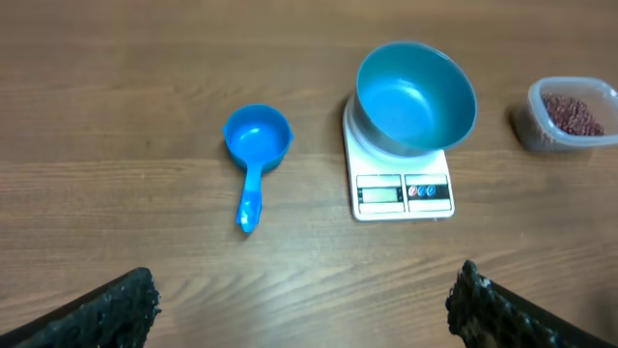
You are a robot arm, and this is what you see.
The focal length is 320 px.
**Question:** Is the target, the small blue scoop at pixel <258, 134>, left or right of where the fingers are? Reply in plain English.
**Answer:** It's left for the small blue scoop at pixel <258, 134>.

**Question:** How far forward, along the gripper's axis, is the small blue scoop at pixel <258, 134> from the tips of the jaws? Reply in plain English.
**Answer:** 14.3 in from the fingertips.

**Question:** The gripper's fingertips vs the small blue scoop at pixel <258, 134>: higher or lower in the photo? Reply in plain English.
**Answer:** In the photo, the gripper's fingertips appear lower than the small blue scoop at pixel <258, 134>.

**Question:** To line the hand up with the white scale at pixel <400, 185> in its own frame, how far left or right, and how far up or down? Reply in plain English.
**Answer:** The sideways and vertical offset from the gripper's axis to the white scale at pixel <400, 185> is 5.1 in right and 5.5 in down.

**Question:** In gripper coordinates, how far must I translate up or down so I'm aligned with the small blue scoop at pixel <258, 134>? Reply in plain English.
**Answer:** The gripper's vertical error to the small blue scoop at pixel <258, 134>, expressed in its own frame, is 3.0 in down.

